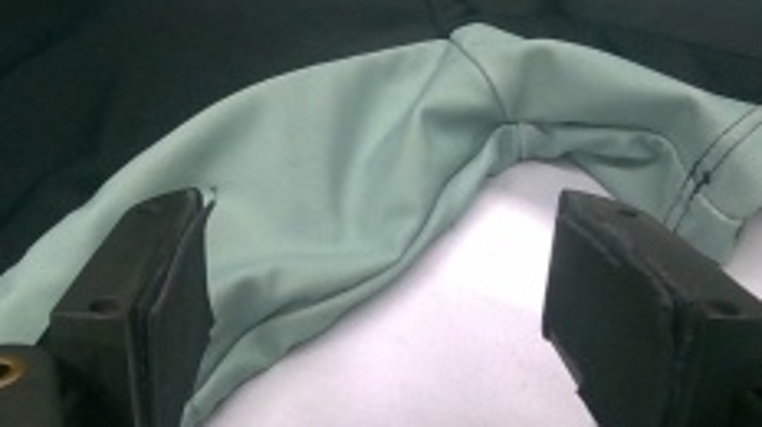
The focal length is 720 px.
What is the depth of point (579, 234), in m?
0.094
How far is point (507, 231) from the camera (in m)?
0.174
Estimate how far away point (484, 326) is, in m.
0.157
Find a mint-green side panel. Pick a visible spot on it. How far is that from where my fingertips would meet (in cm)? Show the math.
Where the fingertips would meet: at (377, 264), depth ≈ 11.2 cm
Mint-green side panel: at (349, 182), depth ≈ 17.1 cm
Forward = object depth - fingertip depth = 17.1 - 11.2 = 5.9 cm
Right of the fingertips ≈ -0.2 cm
Down from the fingertips ≈ -1.6 cm
Total distance = √(forward² + right² + down²) = √(5.9² + (-0.2)² + (-1.6)²) = 6.1 cm
